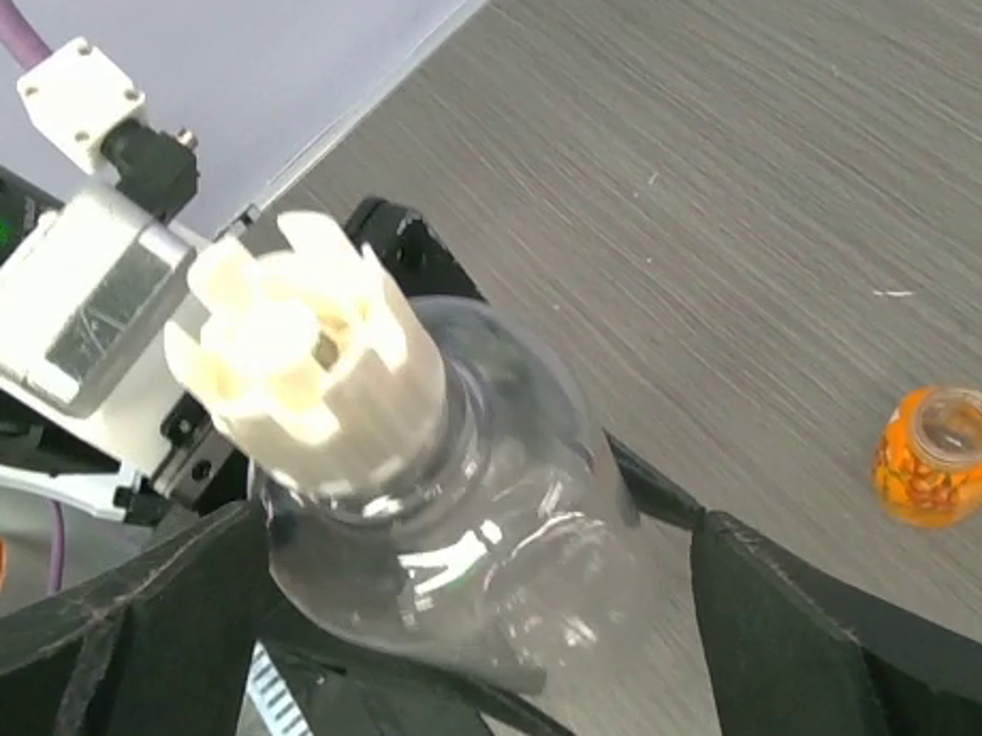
Printed on a clear overhead transparency and flipped over, which side of the cream-white cap located at (312, 365) would the orange bottle located at (948, 451) show up on, left or right?
[a] left
[b] right
a
In the image, which direction should the cream-white cap located at (312, 365) be nudged to increase its distance from the orange bottle located at (948, 451), right or left?
[a] left
[b] right
a
